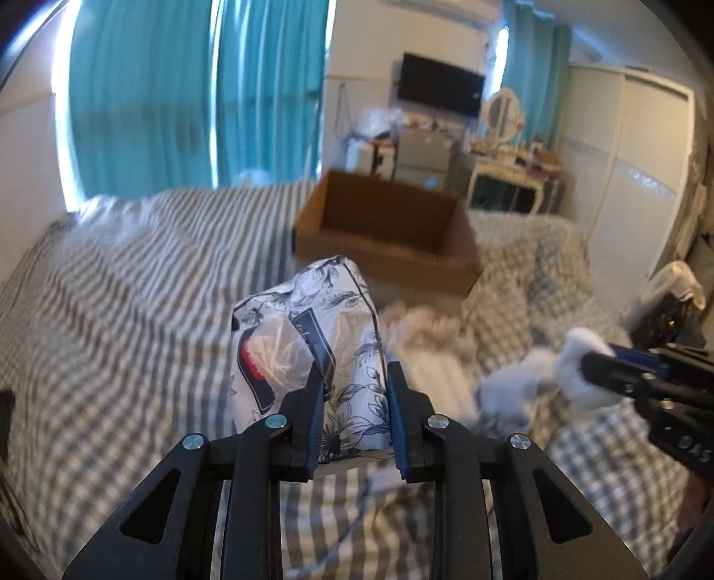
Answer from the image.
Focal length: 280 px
Question: depth check: the floral-print tissue pack beyond point column 481, row 344?
Answer: No

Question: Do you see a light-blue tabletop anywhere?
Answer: No

